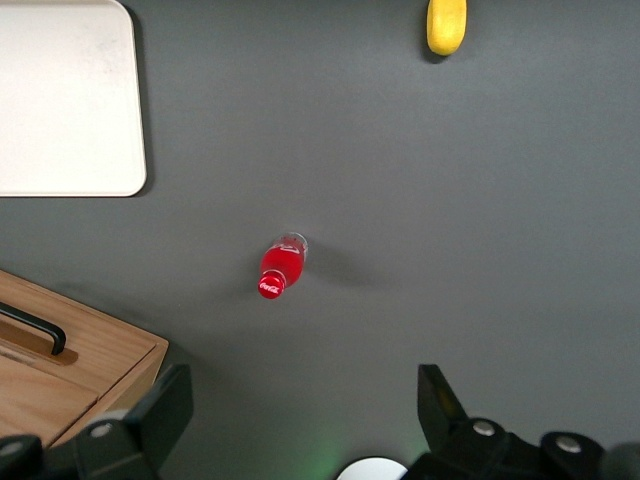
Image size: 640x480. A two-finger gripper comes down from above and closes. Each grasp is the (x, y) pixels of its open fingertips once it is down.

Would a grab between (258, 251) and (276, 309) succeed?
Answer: Yes

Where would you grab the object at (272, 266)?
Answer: [[260, 258], [292, 296]]

